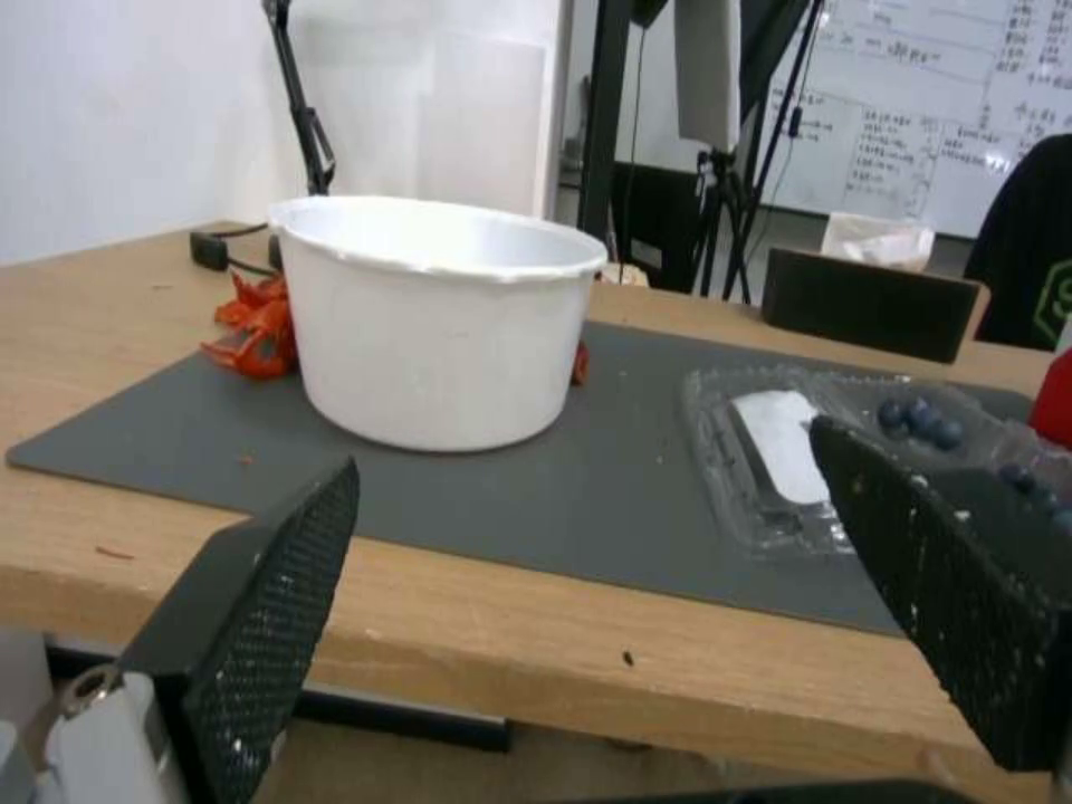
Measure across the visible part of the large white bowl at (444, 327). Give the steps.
Physical size ≈ 17.4 cm
Opposite edges: (293, 311), (576, 342)
Size in the image = √((576 - 293)² + (342 - 311)²) = 285 px
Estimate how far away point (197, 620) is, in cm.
7.3
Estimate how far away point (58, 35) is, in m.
0.770
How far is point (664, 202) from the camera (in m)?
2.627
